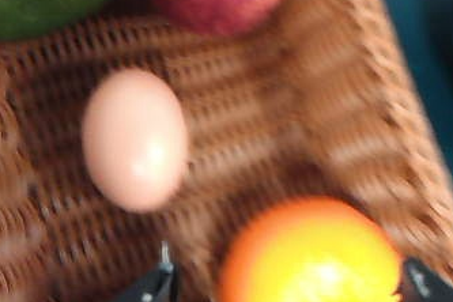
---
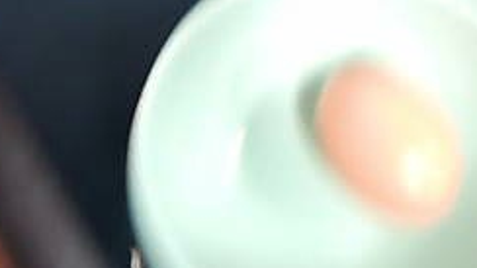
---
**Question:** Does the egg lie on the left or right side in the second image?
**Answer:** right

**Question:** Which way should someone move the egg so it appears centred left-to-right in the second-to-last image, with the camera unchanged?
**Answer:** right

